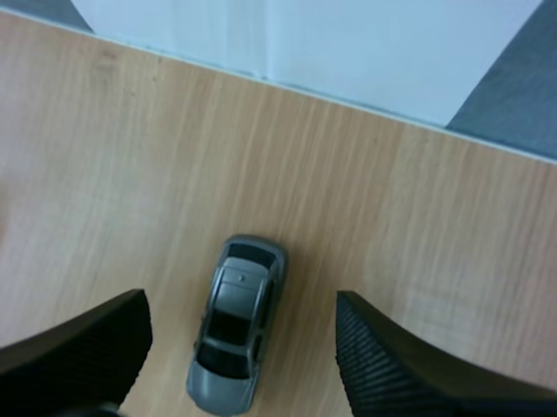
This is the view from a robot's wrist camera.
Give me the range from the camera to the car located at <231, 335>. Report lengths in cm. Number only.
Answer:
11.6
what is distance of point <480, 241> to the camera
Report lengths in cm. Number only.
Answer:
13.1
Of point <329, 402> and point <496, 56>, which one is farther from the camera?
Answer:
point <329, 402>
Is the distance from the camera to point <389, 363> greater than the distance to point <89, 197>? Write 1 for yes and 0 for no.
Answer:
0
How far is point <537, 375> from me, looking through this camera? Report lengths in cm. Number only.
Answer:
12.8
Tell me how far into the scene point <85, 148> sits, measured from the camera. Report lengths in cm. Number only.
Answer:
14.5
